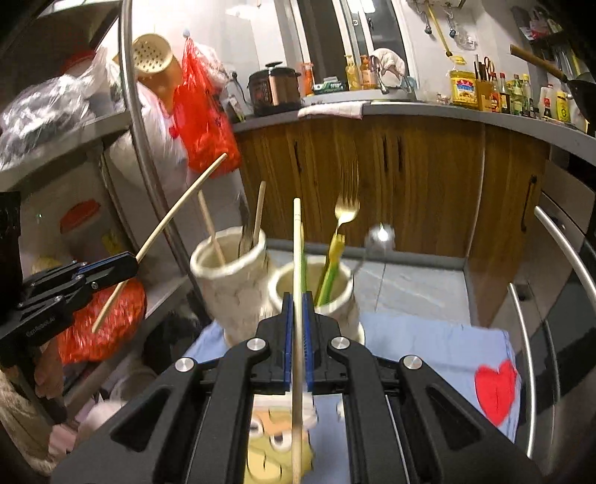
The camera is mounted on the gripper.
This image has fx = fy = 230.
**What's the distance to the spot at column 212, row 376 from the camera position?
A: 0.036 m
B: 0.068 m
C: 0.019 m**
B: 0.068 m

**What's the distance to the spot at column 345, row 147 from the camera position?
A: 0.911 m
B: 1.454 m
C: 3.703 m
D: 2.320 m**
A: 0.911 m

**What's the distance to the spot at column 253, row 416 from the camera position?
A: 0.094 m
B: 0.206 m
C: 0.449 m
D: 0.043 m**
B: 0.206 m

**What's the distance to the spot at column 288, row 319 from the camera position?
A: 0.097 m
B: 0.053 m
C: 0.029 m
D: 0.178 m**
A: 0.097 m

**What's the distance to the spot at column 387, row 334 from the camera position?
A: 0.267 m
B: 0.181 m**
A: 0.267 m

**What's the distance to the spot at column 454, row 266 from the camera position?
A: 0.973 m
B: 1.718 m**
A: 0.973 m

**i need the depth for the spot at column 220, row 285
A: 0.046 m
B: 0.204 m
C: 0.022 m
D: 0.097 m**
B: 0.204 m

